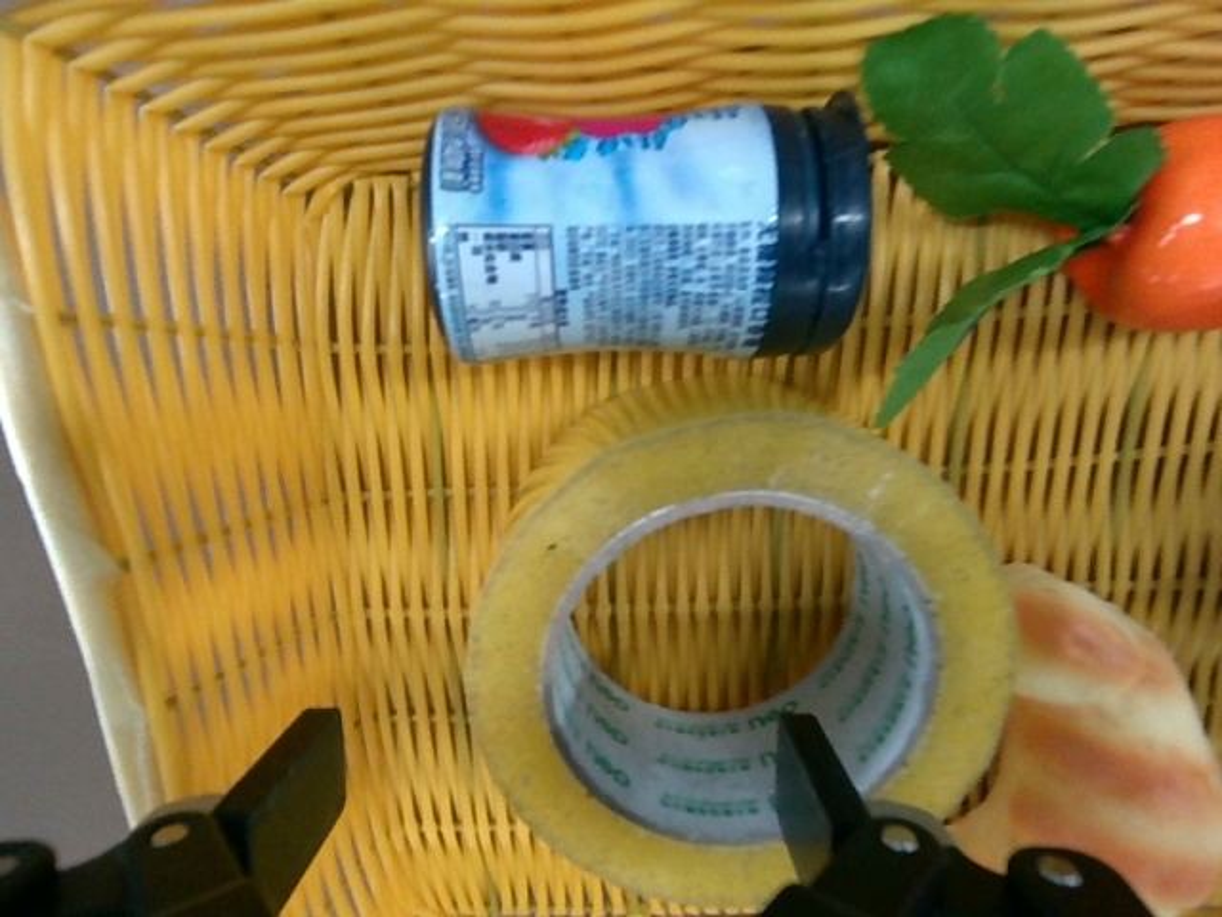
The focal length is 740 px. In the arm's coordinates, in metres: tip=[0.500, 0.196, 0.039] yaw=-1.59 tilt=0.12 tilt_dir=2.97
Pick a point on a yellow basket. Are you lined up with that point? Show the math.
Yellow basket: at (228, 381)
Going straight down, the gripper lands at: (567, 730)
Error right in the picture ~ -0.074 m
Error up in the picture ~ 0.077 m
Picture right, in the arm's axes = (cos(yaw), sin(yaw)) = (cos(-1.59), sin(-1.59)) = (-0.019, -1.000)
Picture up, in the arm's axes = (-sin(yaw), cos(yaw)) = (1.000, -0.019)
Move = error right * picture right + error up * picture up = -0.074 * (-0.019, -1.000) + 0.077 * (1.000, -0.019) = (0.078, 0.073) m
Target = tip + move = (0.500, 0.196) + (0.078, 0.073) = (0.578, 0.269) m
Length of the move = sqrt(0.078**2 + 0.073**2) = 0.107 m
Lined up (within 0.02 m)? 0.107 >= 0.02, so no
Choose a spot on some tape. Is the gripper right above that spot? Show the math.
Tape: at (737, 449)
Going straight down, the gripper lands at: (567, 730)
Error right in the picture ~ 0.034 m
Error up in the picture ~ 0.067 m
Picture right, in the arm's axes = (cos(yaw), sin(yaw)) = (cos(-1.59), sin(-1.59)) = (-0.019, -1.000)
Picture up, in the arm's axes = (-sin(yaw), cos(yaw)) = (1.000, -0.019)
Move = error right * picture right + error up * picture up = 0.034 * (-0.019, -1.000) + 0.067 * (1.000, -0.019) = (0.066, -0.035) m
Target = tip + move = (0.500, 0.196) + (0.066, -0.035) = (0.566, 0.161) m
Length of the move = sqrt(0.066**2 + (-0.035)**2) = 0.075 m
Lined up (within 0.02 m)? 0.075 >= 0.02, so no
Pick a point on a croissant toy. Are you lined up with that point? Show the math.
Croissant toy: at (1091, 709)
Going straight down, the gripper lands at: (567, 730)
Error right in the picture ~ 0.123 m
Error up in the picture ~ -0.002 m
Picture right, in the arm's axes = (cos(yaw), sin(yaw)) = (cos(-1.59), sin(-1.59)) = (-0.019, -1.000)
Picture up, in the arm's axes = (-sin(yaw), cos(yaw)) = (1.000, -0.019)
Move = error right * picture right + error up * picture up = 0.123 * (-0.019, -1.000) + (-0.002) * (1.000, -0.019) = (-0.004, -0.123) m
Target = tip + move = (0.500, 0.196) + (-0.004, -0.123) = (0.496, 0.073) m
Length of the move = sqrt((-0.004)**2 + (-0.123)**2) = 0.123 m
Lined up (within 0.02 m)? 0.123 >= 0.02, so no
